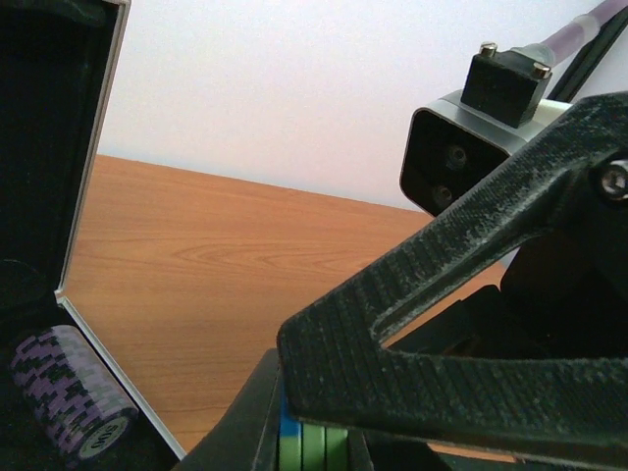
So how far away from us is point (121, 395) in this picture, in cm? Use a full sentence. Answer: Point (121, 395) lies at roughly 20.0 centimetres from the camera.
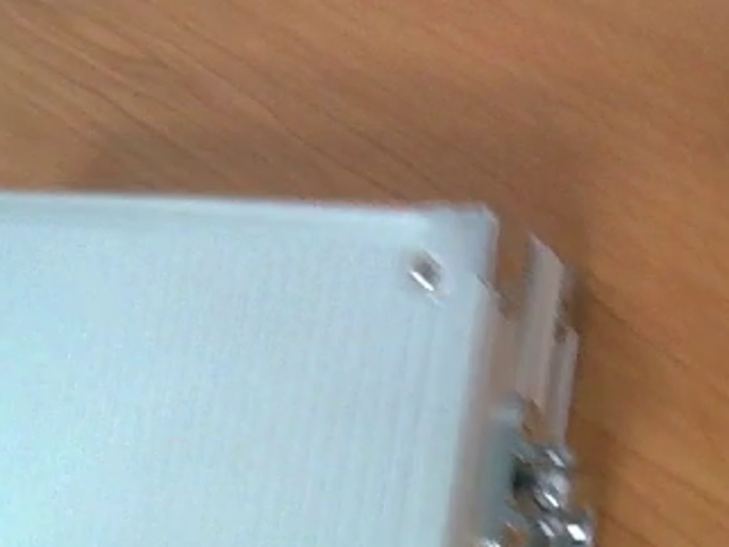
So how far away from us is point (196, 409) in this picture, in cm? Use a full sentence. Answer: Point (196, 409) lies at roughly 20.5 centimetres from the camera.
